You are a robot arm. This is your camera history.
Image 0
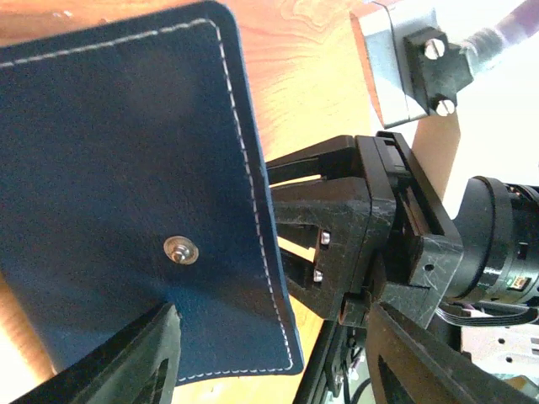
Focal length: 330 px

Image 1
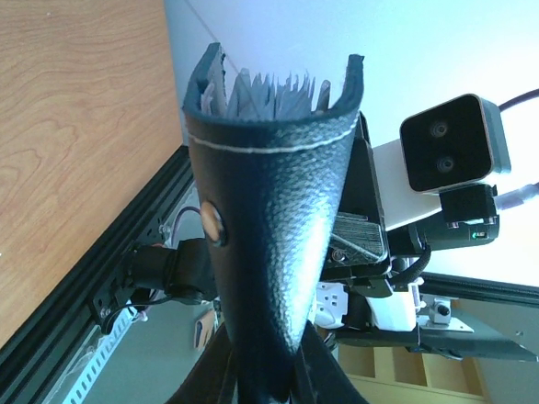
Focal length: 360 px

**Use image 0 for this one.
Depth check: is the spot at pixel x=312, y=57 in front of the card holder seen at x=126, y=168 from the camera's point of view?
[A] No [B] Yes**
A

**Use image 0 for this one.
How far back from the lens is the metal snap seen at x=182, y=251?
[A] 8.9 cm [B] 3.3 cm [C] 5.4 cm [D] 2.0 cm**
A

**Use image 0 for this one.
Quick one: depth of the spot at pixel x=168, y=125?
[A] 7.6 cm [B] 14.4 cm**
A

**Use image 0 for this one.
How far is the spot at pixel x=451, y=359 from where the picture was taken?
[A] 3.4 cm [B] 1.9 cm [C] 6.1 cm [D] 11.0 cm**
C

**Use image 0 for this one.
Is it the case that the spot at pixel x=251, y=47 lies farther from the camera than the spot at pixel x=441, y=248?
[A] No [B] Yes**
B

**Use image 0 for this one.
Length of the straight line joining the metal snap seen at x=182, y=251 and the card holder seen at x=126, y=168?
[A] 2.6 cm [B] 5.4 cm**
A

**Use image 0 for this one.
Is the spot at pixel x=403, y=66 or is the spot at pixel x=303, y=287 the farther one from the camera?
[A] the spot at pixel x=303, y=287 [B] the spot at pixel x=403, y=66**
A

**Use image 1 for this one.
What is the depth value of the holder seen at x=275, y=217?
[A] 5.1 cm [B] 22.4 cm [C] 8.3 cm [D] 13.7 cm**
A

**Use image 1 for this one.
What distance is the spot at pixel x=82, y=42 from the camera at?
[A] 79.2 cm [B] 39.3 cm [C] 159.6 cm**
B

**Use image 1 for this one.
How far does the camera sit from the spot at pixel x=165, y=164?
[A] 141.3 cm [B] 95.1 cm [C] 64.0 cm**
C

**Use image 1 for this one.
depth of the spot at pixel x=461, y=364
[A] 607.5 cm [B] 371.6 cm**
B

